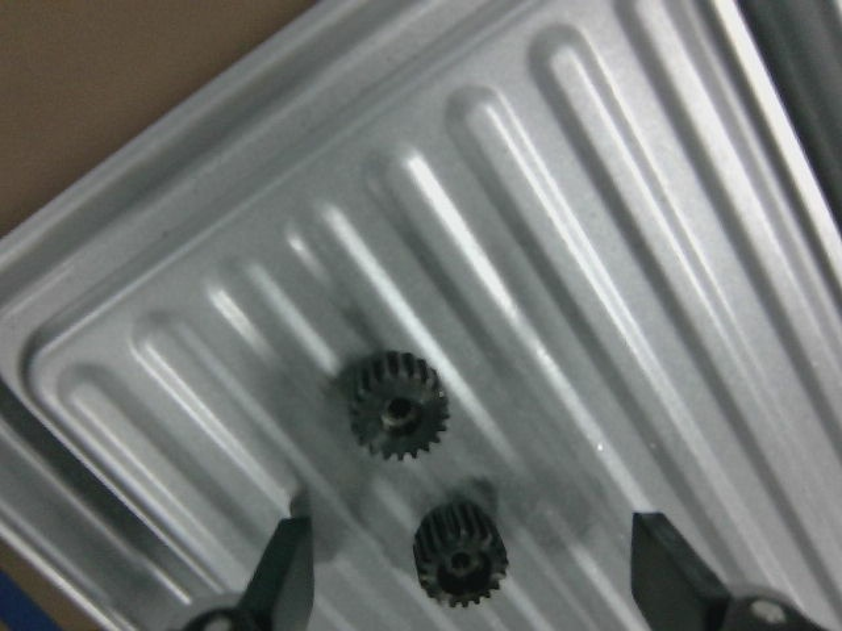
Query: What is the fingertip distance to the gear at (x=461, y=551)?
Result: Roughly 0.02 meters.
